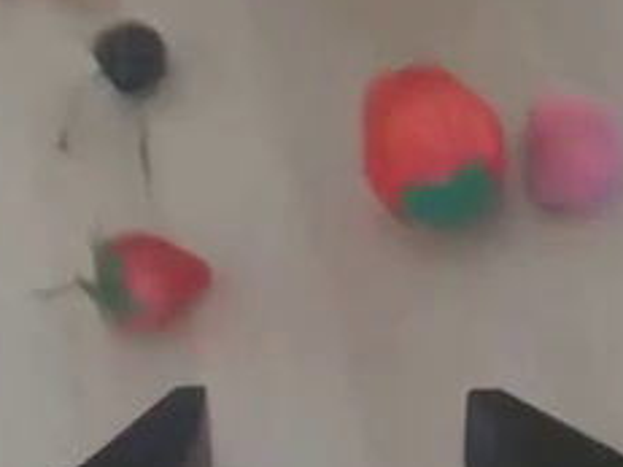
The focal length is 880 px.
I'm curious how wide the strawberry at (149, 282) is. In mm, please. 33 millimeters, roughly.
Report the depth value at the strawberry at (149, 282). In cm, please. It's roughly 27.4 centimeters from the lens.
